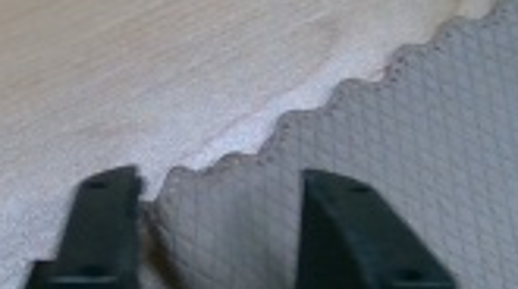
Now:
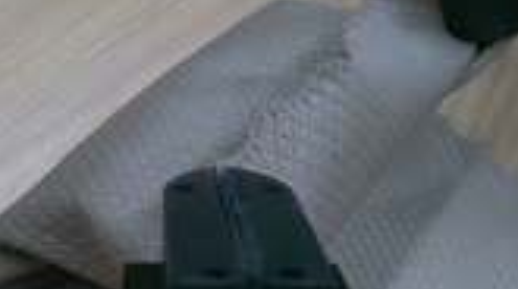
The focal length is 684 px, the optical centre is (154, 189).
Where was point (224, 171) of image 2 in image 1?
moved
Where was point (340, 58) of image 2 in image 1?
moved
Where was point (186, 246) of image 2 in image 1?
on the gripper
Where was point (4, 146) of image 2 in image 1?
out of view
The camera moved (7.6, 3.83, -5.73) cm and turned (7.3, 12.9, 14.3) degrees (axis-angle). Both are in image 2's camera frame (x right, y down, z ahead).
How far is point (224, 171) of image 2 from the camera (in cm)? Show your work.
Same point in image 1: it moved, so can't triangulate
Depth ~ 10.7 cm
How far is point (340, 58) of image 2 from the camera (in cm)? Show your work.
Same point in image 1: it moved, so can't triangulate
Depth ~ 13.5 cm
